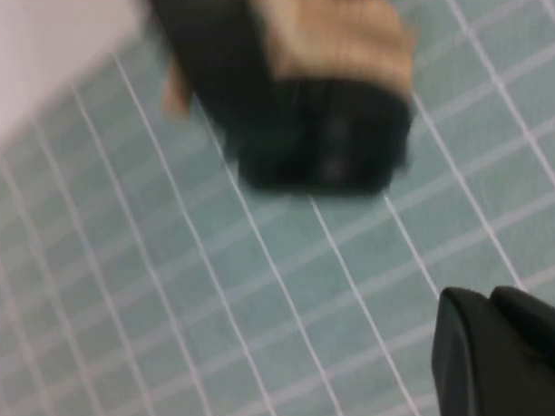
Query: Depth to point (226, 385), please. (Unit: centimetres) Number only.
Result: 41.2
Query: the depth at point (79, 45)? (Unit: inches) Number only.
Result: 18.0
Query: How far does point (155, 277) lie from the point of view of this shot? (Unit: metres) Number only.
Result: 0.445
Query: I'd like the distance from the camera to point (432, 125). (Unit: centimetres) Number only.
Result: 38.1
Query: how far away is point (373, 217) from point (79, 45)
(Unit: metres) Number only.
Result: 0.278
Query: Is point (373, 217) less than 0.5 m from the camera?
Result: Yes
